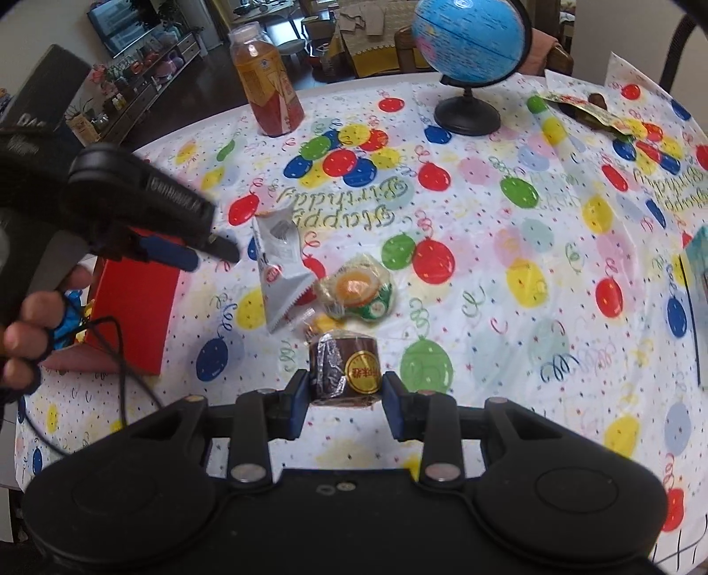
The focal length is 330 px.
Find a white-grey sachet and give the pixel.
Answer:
(283,270)

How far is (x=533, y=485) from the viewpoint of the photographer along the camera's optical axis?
0.156ft

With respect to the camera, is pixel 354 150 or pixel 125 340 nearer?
pixel 125 340

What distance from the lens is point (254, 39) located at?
1.058ft

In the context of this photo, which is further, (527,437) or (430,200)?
(430,200)

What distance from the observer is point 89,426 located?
11.80 inches

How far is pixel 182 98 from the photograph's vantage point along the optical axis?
2.493 m

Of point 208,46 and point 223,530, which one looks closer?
point 223,530

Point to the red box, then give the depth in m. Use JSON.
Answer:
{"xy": [132, 304], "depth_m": 0.286}

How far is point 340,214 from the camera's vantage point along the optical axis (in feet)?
1.169

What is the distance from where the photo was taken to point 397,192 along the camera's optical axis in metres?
0.354

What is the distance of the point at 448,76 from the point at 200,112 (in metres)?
2.626

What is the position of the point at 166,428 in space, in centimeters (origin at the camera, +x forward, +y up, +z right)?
(7.4, -3.4, -4.8)

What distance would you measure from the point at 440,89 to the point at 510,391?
1.540ft

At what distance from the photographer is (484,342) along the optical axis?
26.1cm

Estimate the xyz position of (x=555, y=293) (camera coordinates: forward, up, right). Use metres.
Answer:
(0.264, 0.007, 0.193)

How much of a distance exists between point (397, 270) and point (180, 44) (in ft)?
14.109

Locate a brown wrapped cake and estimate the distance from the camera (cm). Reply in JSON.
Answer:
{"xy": [344, 369], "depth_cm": 13.0}

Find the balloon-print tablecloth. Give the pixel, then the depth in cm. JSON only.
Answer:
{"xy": [552, 247], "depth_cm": 28.3}

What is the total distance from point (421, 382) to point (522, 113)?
41.4 cm

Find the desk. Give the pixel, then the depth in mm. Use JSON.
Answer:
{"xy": [508, 309], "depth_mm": 269}

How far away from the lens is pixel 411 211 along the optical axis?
33.7 centimetres
